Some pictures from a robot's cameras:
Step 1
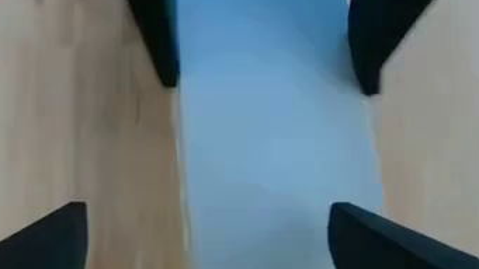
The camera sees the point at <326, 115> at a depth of 12.8cm.
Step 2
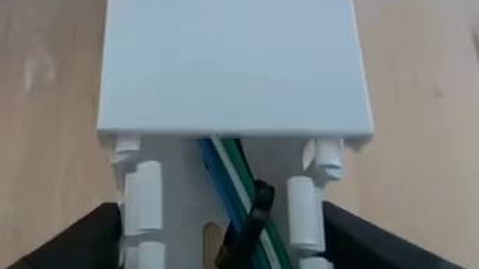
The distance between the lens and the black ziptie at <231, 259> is 9.8cm.
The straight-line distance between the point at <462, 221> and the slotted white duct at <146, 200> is 9.8cm.
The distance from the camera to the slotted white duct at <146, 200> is 8.0cm.
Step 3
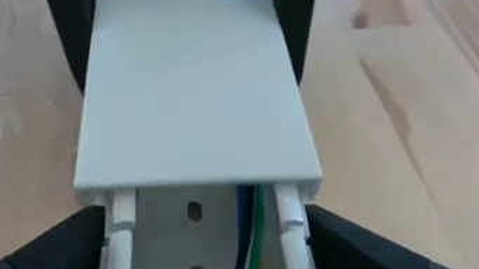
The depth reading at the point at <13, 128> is 15.7cm.
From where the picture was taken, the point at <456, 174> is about 16.6cm away.
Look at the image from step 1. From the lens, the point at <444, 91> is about 19.2cm away.
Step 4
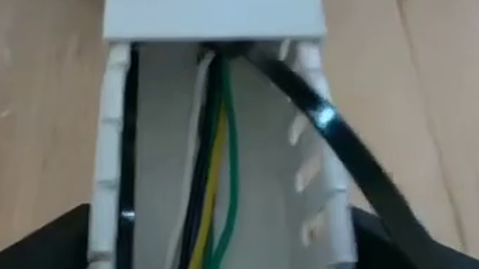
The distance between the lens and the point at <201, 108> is 14.6cm.
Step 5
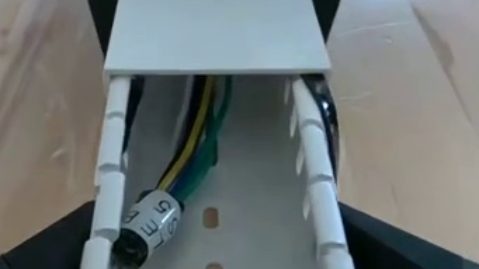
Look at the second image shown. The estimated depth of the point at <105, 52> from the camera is 8.5cm.
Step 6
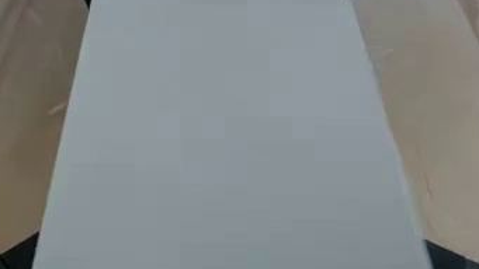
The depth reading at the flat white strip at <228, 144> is 7.0cm.
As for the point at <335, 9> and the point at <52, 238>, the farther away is the point at <335, 9>.
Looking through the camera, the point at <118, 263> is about 5.6cm away.
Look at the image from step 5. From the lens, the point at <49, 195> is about 13.2cm away.
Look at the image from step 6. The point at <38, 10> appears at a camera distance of 15.8cm.
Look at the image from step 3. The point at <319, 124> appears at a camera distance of 17.4cm.
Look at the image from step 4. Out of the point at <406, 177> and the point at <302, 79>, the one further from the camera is the point at <406, 177>.
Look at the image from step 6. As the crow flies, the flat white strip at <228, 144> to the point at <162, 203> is 1.4cm.
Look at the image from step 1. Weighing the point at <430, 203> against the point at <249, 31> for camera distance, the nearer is the point at <249, 31>.
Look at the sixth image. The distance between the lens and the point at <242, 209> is 6.3cm.
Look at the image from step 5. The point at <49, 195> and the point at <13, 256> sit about 6.6cm from each other.
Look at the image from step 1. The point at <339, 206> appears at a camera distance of 11.1cm.
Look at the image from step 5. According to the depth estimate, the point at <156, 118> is 14.1cm from the camera.
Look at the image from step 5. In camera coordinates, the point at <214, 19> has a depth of 10.4cm.
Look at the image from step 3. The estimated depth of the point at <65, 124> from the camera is 16.0cm.
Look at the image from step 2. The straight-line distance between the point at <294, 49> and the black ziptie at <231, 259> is 4.6cm.
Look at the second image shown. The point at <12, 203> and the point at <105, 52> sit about 6.2cm from each other.
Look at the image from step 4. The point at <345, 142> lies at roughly 8.6cm from the camera.
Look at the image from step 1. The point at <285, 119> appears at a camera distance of 12.6cm.
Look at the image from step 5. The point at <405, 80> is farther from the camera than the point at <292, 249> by 5.9cm.
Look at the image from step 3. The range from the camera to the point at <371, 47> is 20.5cm.
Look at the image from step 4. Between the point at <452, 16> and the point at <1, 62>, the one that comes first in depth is the point at <1, 62>.
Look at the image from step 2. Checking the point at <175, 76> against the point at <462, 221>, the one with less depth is the point at <175, 76>.
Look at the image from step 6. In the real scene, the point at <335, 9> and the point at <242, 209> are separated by 4.9cm, point to point.
